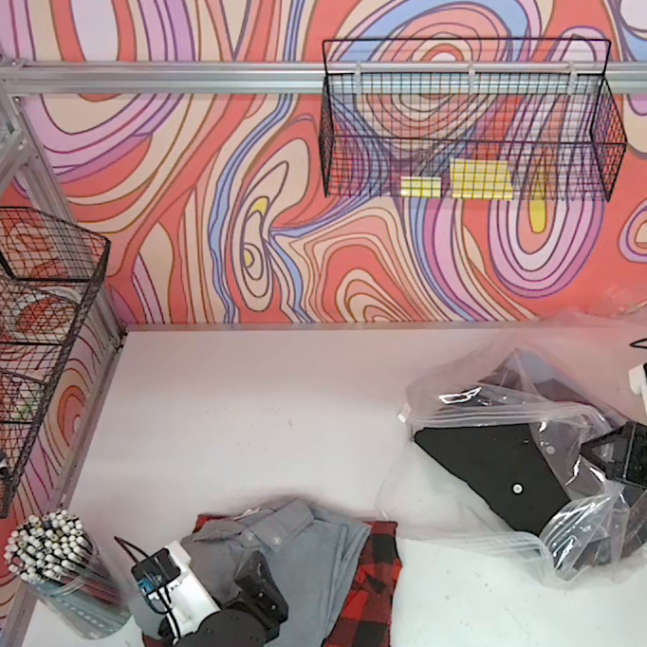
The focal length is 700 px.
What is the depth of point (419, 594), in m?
0.917
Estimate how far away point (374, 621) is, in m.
0.860
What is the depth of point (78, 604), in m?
0.811
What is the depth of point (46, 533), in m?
0.764
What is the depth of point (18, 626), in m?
0.947
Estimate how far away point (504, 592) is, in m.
0.921
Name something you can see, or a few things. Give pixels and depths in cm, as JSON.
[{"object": "bundle of rods", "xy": [51, 554], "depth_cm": 75.0}]
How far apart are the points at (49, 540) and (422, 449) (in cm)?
49.2
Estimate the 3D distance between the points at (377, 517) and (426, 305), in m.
0.454
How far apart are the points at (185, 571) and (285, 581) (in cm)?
20.2
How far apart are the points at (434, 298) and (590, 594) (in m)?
0.571
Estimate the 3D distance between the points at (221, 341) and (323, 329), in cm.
18.8
